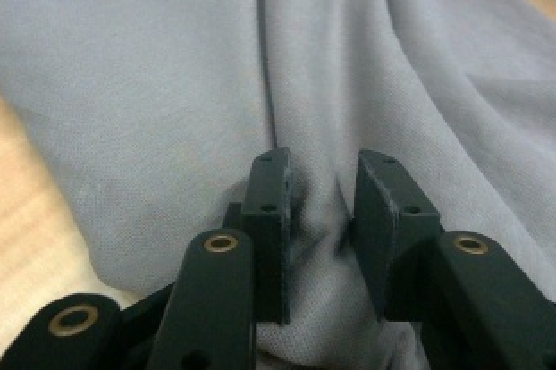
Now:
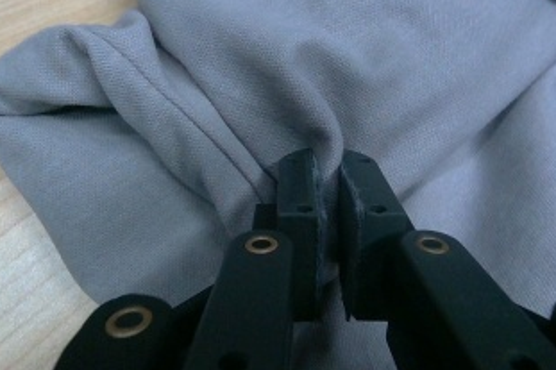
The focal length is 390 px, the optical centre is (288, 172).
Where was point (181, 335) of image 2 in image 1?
on the gripper
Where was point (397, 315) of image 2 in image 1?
on the gripper
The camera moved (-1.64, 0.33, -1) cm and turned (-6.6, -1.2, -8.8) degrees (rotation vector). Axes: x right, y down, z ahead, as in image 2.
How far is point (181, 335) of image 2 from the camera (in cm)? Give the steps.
In image 1: it moves with the camera, so can't triangulate
Estimated depth ≈ 6.3 cm
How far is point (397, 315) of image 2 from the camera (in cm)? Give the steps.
In image 1: it moves with the camera, so can't triangulate
Estimated depth ≈ 7.0 cm
